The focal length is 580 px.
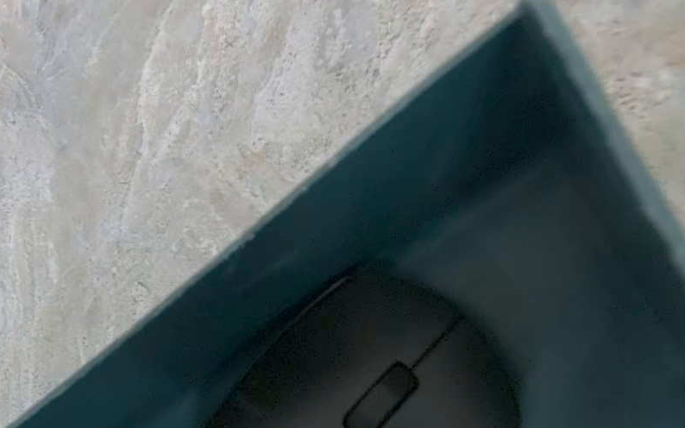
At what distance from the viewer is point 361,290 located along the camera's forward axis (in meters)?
0.137

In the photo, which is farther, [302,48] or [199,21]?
[199,21]

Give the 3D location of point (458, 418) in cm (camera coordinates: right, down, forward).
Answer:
(2.5, 4.2, 12.3)

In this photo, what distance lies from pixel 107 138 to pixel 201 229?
77 millimetres

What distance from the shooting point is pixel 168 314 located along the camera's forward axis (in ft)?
0.371

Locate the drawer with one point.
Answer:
[639,293]

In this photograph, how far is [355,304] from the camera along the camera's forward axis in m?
0.135

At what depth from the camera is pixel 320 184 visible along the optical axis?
0.335ft

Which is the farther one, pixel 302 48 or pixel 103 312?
pixel 103 312

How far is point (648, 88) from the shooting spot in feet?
0.636

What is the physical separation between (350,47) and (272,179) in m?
0.059

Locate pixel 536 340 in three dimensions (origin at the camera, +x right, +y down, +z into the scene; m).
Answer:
(0.046, 0.029, 0.140)

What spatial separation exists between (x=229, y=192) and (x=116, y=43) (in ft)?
0.342

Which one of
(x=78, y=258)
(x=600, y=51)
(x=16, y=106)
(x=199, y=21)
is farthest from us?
(x=16, y=106)

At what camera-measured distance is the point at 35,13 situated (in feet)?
1.103

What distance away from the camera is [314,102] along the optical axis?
248 millimetres

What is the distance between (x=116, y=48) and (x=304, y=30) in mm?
111

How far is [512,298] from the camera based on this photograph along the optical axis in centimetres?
14.3
